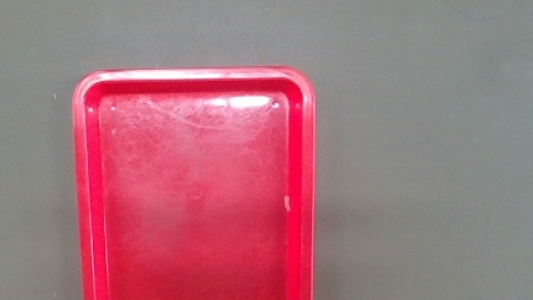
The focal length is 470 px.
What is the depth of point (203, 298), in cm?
57.7
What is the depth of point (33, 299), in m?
0.58
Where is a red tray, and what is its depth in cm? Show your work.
Pixel: (196, 158)
Edges: (80, 214), (312, 211)
Size in the image = √((312 − 80)² + (214 − 211)²) = 232 px
True size ≈ 26.3 cm
Distance = focal length × true size ÷ size in the image = 470 × 26.3 ÷ 232 = 53.3 cm
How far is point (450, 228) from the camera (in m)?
0.56
